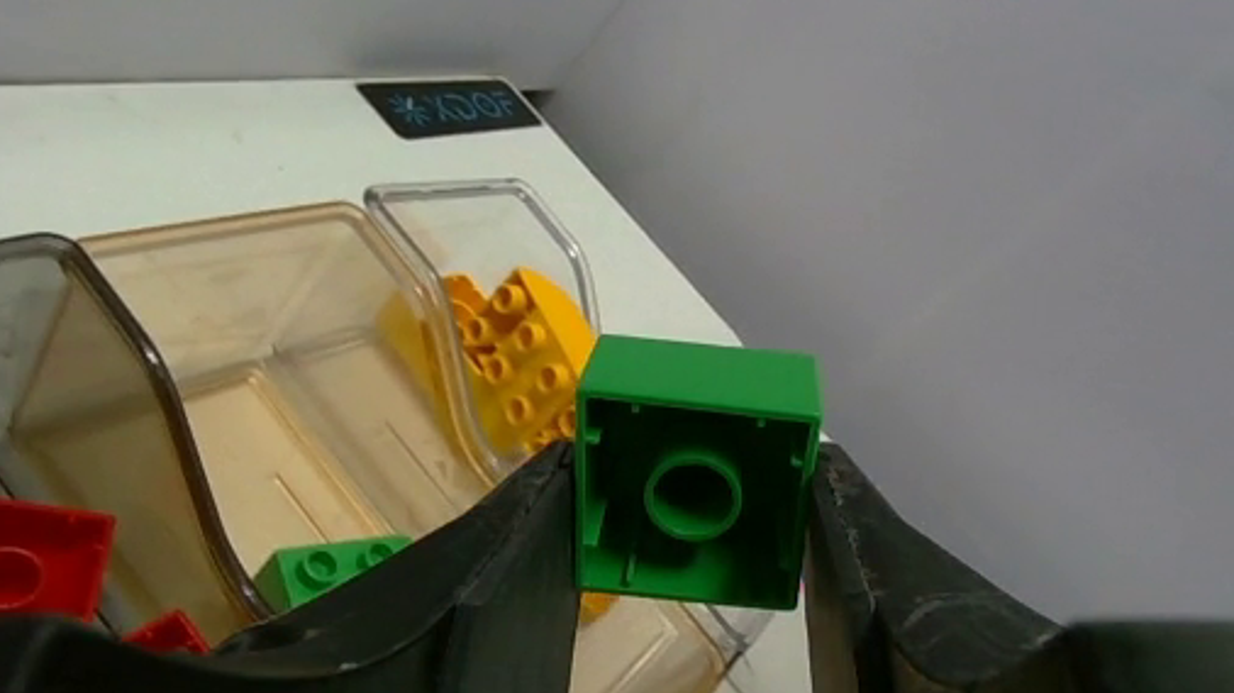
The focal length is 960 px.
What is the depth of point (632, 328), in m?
0.439
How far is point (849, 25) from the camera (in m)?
0.496
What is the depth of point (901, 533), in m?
0.103
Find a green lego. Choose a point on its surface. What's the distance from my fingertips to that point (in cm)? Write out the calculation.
Where the fingertips would meet: at (693, 466), depth ≈ 14.9 cm
Green lego: at (693, 457), depth ≈ 12.8 cm
Ahead = object depth − fingertip depth = 12.8 − 14.9 = -2.1 cm
Right of the fingertips ≈ 0.1 cm
Down from the fingertips ≈ -0.3 cm
Total distance = √(ahead² + right² + down²) = √((-2.1)² + 0.1² + (-0.3)²) = 2.1 cm
